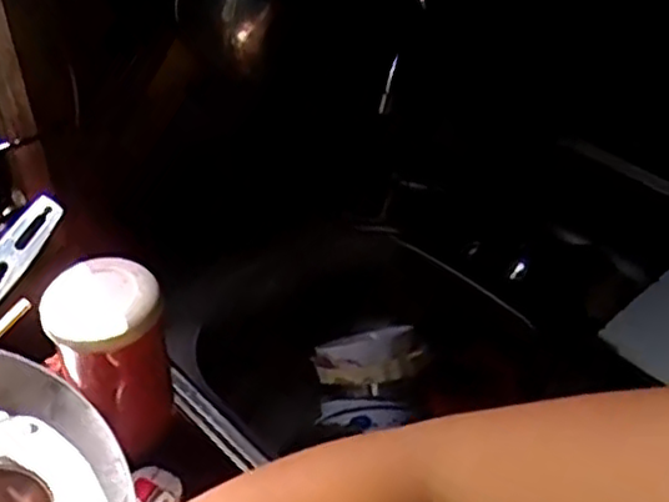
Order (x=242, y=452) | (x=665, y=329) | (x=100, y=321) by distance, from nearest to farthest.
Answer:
(x=100, y=321)
(x=242, y=452)
(x=665, y=329)

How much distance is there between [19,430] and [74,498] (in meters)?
0.069

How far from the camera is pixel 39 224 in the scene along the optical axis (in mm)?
563

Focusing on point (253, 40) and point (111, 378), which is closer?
point (111, 378)

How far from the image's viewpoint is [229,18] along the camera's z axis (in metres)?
0.693

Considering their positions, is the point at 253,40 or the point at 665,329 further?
the point at 665,329

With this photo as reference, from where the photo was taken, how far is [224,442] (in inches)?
27.41

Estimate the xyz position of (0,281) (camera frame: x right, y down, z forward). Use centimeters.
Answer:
(-23.6, 2.2, 54.1)

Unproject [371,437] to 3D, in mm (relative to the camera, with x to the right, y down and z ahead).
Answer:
(17, 85, 351)

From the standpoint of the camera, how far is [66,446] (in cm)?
51.3

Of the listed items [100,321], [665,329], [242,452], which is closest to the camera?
[100,321]

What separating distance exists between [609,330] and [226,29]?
514 millimetres

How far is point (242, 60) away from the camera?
0.719 meters

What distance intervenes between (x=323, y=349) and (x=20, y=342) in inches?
15.25

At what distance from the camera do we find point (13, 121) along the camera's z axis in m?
0.678

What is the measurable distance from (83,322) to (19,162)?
235 mm

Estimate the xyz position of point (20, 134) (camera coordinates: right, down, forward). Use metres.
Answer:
(-0.282, -0.105, 0.688)

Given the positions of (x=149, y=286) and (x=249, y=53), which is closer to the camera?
(x=149, y=286)

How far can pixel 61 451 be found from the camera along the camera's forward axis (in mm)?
512

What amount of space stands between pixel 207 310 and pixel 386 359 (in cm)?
22.1

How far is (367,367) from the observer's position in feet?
2.775

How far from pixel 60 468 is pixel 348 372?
397 mm

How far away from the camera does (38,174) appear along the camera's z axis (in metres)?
0.711
